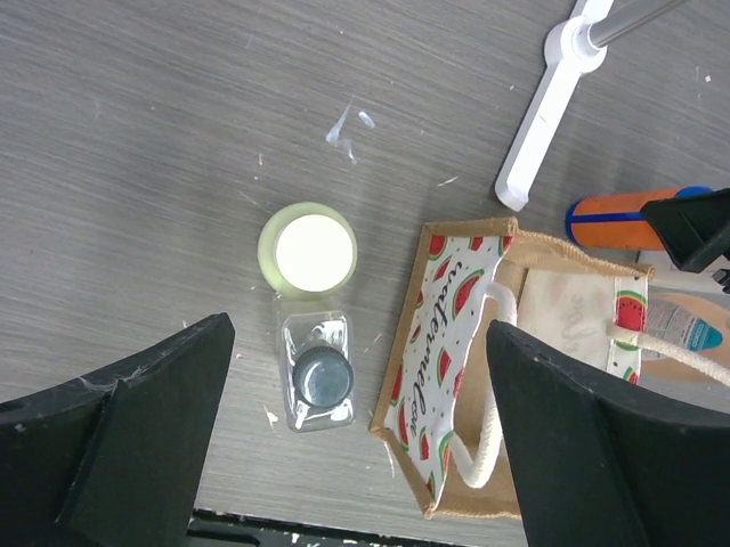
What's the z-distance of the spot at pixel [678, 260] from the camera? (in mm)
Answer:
340 millimeters, roughly.
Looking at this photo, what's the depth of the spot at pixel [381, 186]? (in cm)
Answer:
Approximately 44.1 centimeters.
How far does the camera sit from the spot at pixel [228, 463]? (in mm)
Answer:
427 millimeters.
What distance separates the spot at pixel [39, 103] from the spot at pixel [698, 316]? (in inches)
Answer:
Straight line: 24.3 inches.
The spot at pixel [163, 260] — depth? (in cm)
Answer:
The spot at pixel [163, 260] sits about 40.0 centimeters away.
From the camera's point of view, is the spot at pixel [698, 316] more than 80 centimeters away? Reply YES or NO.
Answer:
NO
